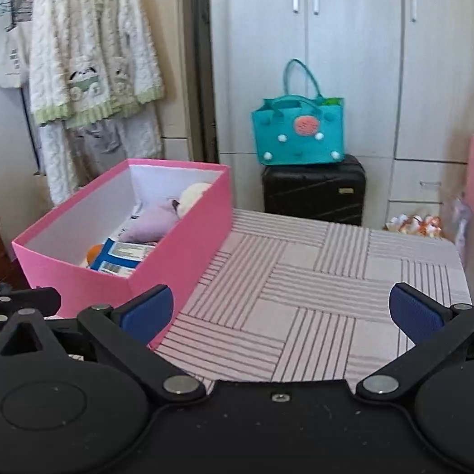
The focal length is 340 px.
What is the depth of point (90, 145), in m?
1.459
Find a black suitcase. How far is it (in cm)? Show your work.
Pixel: (329, 192)
Endpoints: (262, 179), (365, 191)
Apparent size = sqrt((365 - 262)^2 + (191 - 179)^2) = 104 px
True size ≈ 35.0 cm
Depth = focal length * true size / apparent size = 340 * 35.0 / 104 = 114.4 cm
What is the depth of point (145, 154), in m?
1.373
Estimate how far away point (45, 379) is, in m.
0.048
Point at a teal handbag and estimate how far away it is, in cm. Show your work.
Pixel: (294, 129)
Endpoints: (251, 112), (342, 111)
Apparent size = sqrt((342 - 251)^2 + (112 - 111)^2) = 91 px
True size ≈ 29.3 cm
Depth = focal length * true size / apparent size = 340 * 29.3 / 91 = 109.5 cm
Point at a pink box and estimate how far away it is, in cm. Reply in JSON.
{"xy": [52, 247], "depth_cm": 39.8}
